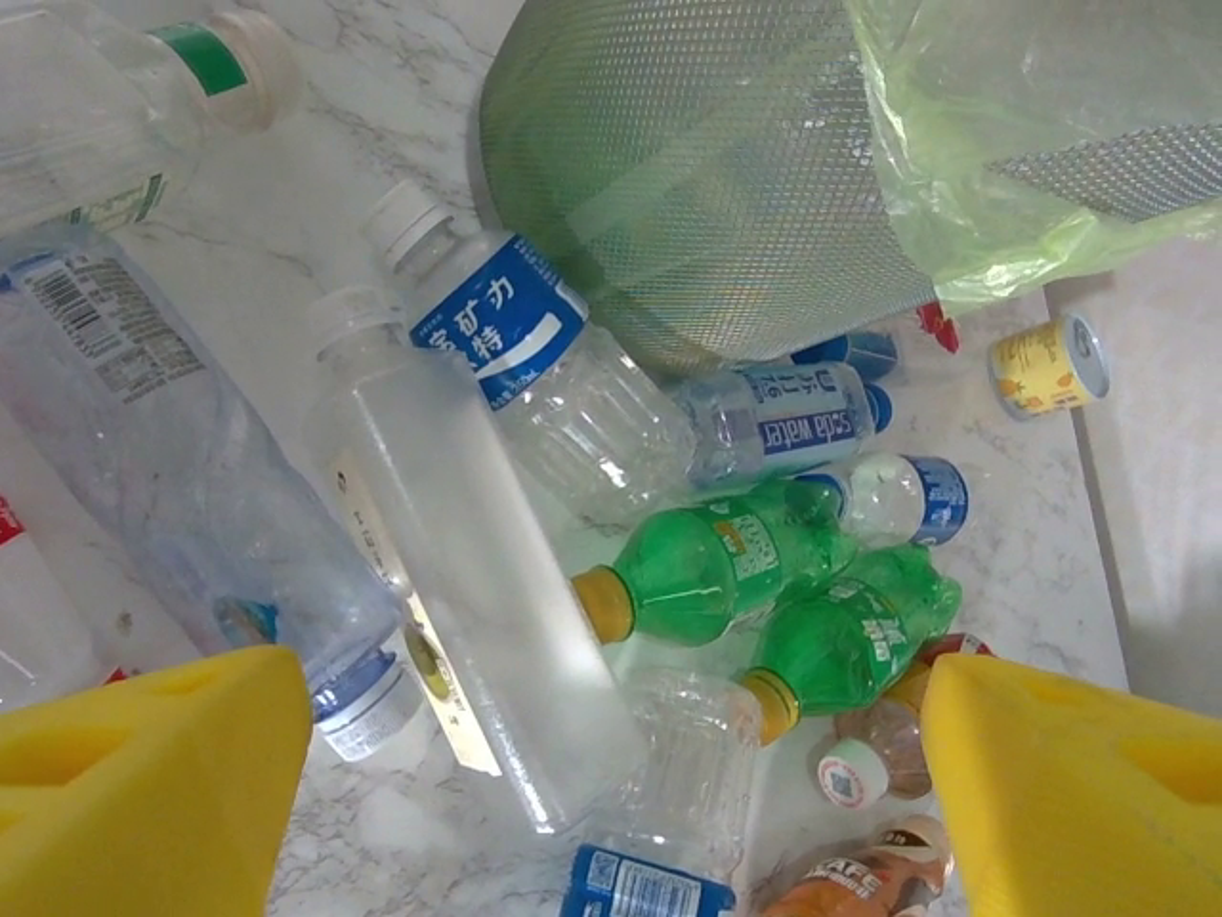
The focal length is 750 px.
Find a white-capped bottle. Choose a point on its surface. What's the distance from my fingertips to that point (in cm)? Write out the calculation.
Where the fingertips would meet: at (616, 688), depth: about 9.5 cm
White-capped bottle: at (405, 444), depth: about 25.7 cm
Ahead = object depth - fingertip depth = 25.7 - 9.5 = 16.2 cm
Right of the fingertips: about -7.1 cm
Down from the fingertips: about -3.3 cm
Straight-line distance = sqrt(ahead^2 + right^2 + down^2) = sqrt(16.2^2 + (-7.1)^2 + (-3.3)^2) = 18.0 cm
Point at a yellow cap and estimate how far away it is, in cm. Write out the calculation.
Position in the image: (604, 597)
Opposite edges: (591, 569), (622, 639)
Apparent size = sqrt((622 - 591)^2 + (639 - 569)^2) = 77 px
Actual size: about 3.0 cm
Depth = focal length * actual size / apparent size = 750 * 3.0 / 77 = 29.2 cm
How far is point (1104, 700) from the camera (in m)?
0.077
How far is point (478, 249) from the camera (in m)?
0.286
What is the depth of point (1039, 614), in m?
0.577
